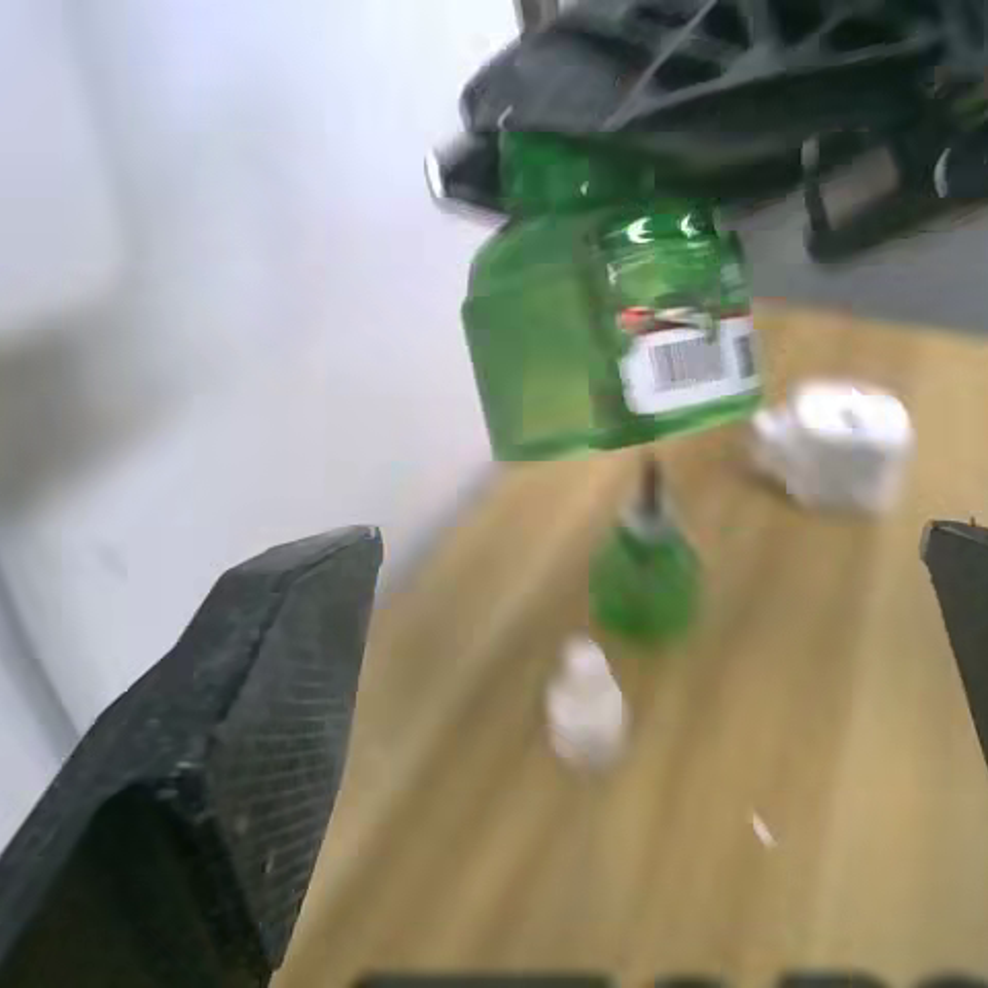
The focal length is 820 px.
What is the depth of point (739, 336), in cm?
10.7
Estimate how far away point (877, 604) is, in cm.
33.3
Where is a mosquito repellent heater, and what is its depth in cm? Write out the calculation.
Pixel: (834, 441)
Endpoints: (749, 435), (909, 453)
Size in pixels = sqrt((909 - 749)^2 + (453 - 435)^2) = 161 px
Actual size: about 7.4 cm
Depth = focal length * actual size / size in pixels = 820 * 7.4 / 161 = 37.7 cm
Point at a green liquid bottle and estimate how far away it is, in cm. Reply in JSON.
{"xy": [610, 340], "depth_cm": 10.2}
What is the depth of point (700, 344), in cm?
10.4
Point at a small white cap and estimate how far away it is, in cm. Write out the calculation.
Pixel: (585, 707)
Endpoints: (546, 708), (619, 697)
Size in pixels = sqrt((619 - 546)^2 + (708 - 697)^2) = 74 px
Actual size: about 2.7 cm
Depth = focal length * actual size / size in pixels = 820 * 2.7 / 74 = 29.9 cm
